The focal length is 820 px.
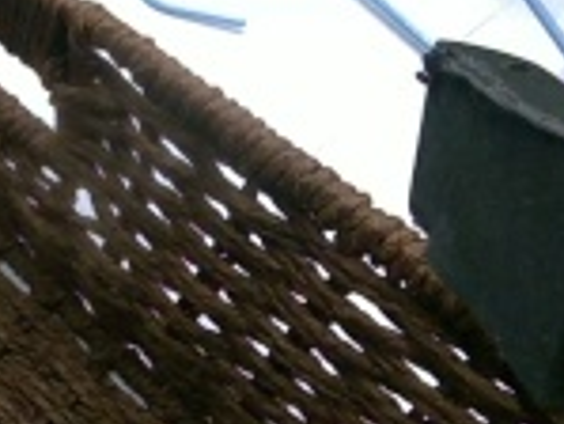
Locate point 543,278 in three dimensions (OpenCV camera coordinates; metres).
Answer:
(0.028, 0.007, 0.095)

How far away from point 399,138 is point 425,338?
0.195 meters

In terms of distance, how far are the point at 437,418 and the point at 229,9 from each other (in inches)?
9.93

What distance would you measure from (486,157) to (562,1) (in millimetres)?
365

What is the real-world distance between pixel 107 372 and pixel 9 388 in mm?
30

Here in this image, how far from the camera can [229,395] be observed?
0.215 meters

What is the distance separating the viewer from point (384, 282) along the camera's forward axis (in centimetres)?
16.3

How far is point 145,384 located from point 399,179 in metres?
0.139

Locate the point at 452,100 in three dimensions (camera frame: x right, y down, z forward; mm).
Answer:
(22, -15, 112)

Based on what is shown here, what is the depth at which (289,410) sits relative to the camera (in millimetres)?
202

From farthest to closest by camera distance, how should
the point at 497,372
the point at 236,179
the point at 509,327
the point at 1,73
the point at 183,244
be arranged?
1. the point at 1,73
2. the point at 183,244
3. the point at 236,179
4. the point at 497,372
5. the point at 509,327

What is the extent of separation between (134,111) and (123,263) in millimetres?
47

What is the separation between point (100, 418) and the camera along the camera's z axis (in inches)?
9.44

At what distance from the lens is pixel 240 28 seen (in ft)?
1.214

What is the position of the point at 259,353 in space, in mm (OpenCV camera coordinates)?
(-6, 33, 198)

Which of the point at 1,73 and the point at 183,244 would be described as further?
the point at 1,73

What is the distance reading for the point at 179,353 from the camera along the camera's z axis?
0.722 ft

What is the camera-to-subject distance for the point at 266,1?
0.387 m

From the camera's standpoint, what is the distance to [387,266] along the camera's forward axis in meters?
0.159

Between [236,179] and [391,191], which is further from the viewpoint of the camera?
[391,191]

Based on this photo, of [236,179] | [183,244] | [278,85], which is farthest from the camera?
[278,85]

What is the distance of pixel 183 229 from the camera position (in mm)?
197

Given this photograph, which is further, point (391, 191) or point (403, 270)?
point (391, 191)
